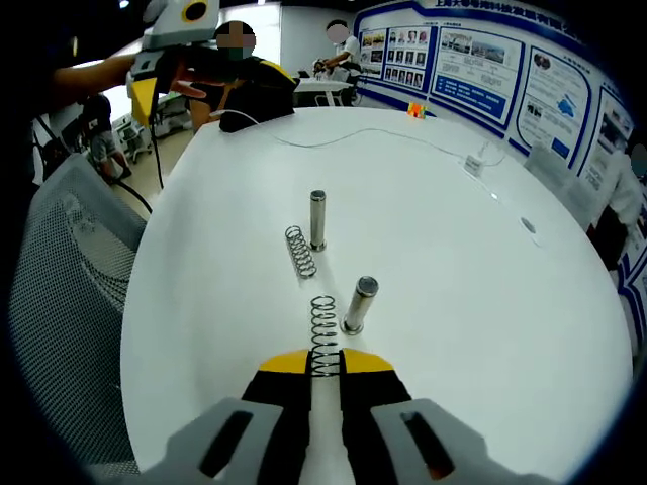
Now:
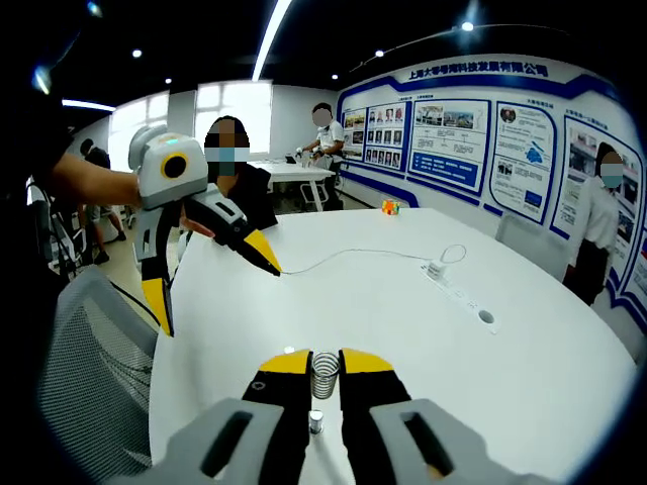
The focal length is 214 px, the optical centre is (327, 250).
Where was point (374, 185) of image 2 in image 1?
[393, 103]
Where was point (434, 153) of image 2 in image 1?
[459, 78]
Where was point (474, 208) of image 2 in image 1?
[499, 140]
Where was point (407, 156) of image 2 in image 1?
[431, 77]
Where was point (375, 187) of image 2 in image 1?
[394, 105]
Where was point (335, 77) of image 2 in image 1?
[351, 1]
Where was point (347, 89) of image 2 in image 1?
[365, 10]
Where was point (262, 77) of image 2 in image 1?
[269, 1]
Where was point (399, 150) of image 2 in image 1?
[422, 71]
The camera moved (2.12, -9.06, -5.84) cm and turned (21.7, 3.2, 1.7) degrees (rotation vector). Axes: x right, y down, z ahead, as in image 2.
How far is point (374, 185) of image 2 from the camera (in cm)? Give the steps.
Same point in image 1: (393, 103)
Lens distortion: too large to triangulate
Estimated depth ≈ 347.6 cm
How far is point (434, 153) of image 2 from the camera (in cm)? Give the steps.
Same point in image 1: (459, 78)
Lens distortion: too large to triangulate
Estimated depth ≈ 215.6 cm
